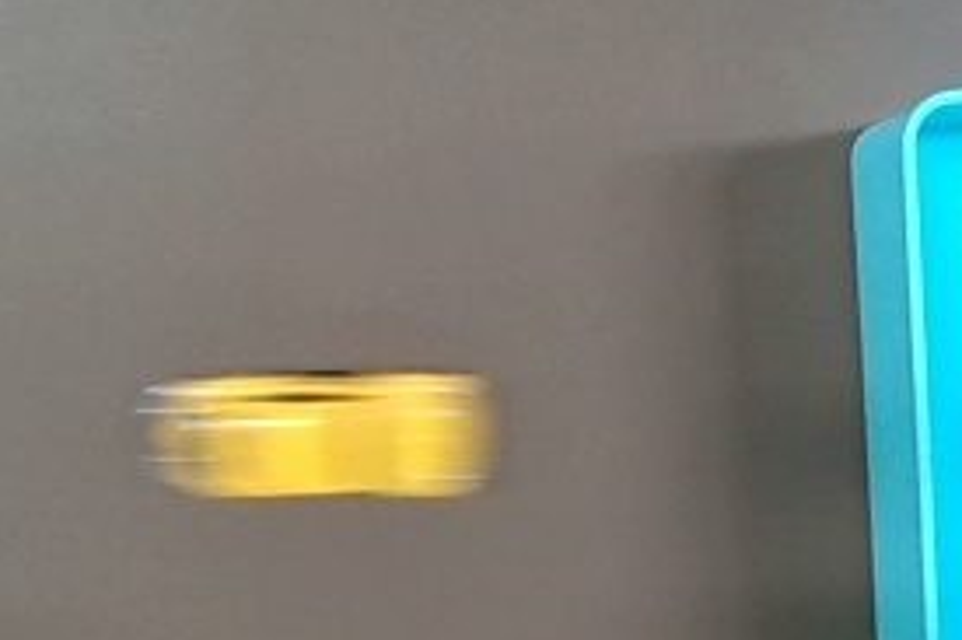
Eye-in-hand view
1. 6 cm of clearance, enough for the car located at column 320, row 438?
yes
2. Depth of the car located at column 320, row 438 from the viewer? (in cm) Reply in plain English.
The range from the camera to the car located at column 320, row 438 is 52.0 cm.
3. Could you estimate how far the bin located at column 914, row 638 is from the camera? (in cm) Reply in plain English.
The bin located at column 914, row 638 sits 44.2 cm from the camera.
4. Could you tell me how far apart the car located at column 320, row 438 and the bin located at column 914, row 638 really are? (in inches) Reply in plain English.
The 3D distance between the car located at column 320, row 438 and the bin located at column 914, row 638 comes to 9.0 in.
